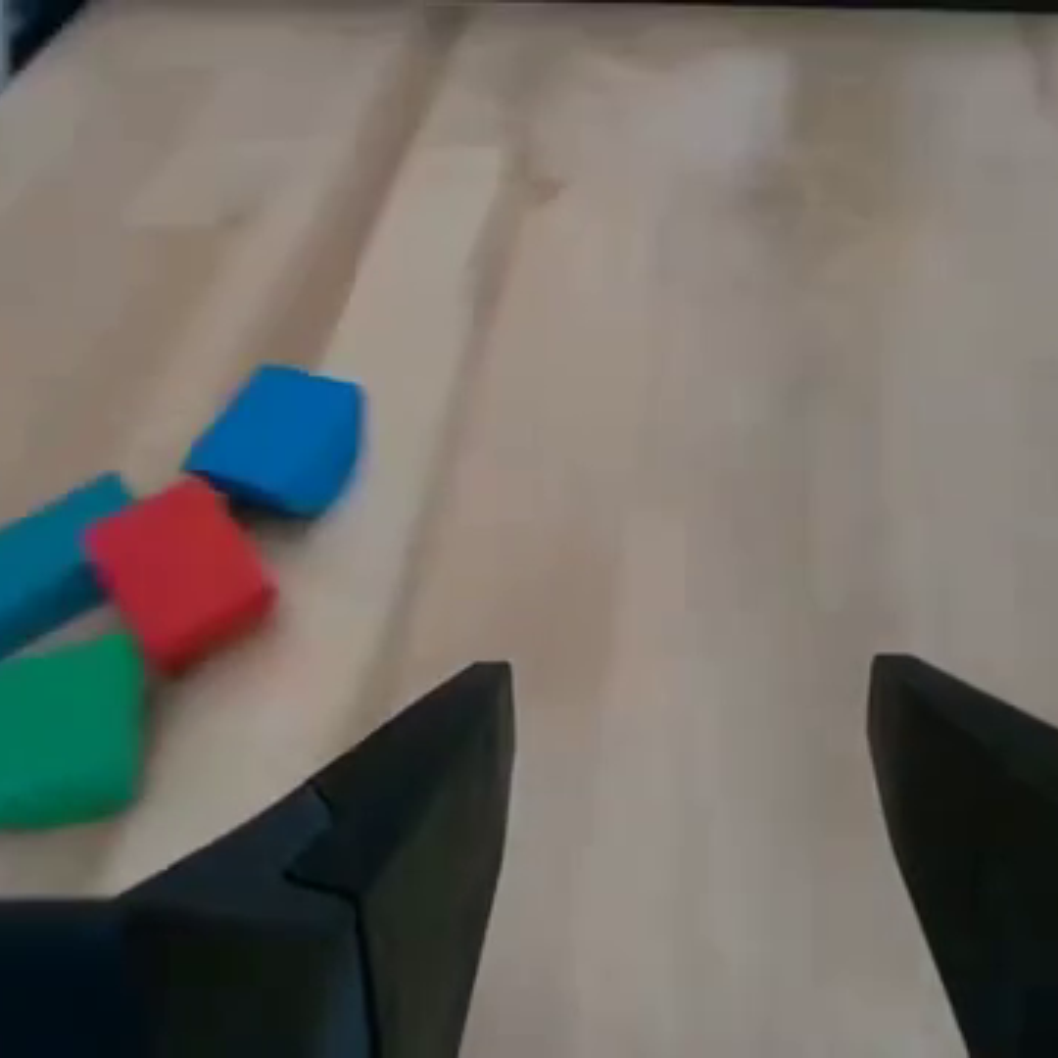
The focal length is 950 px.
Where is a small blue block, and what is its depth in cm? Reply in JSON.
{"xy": [280, 436], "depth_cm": 23.2}
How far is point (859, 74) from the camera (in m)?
0.38
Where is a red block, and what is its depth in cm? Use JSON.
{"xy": [180, 574], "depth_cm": 20.9}
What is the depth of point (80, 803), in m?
0.19
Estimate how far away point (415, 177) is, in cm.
33.9
